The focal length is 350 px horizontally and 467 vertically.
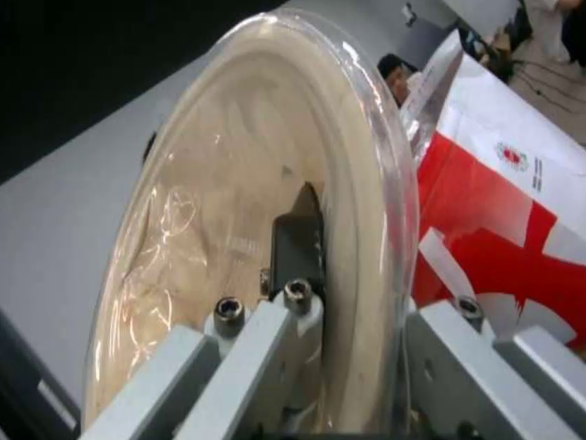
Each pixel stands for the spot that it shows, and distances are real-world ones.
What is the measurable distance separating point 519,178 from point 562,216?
0.056 m

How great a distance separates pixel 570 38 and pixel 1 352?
3897 mm

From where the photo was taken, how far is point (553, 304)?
1.344ft

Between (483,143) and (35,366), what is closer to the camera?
(483,143)

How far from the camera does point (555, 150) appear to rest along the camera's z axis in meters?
0.471

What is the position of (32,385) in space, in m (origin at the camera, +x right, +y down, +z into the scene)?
(-0.427, 0.203, 0.557)

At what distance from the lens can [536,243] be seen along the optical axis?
401 millimetres

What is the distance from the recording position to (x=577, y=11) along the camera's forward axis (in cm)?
273.5

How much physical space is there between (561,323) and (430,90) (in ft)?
1.204

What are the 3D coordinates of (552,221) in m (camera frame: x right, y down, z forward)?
(0.305, 0.001, 0.400)

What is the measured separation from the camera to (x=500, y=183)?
0.412 m

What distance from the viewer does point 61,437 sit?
1.856ft

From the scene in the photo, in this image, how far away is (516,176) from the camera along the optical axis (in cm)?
41.8

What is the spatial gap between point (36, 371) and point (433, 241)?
2.043 ft

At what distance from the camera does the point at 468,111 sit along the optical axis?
48.5 centimetres

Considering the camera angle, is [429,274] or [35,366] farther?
[35,366]
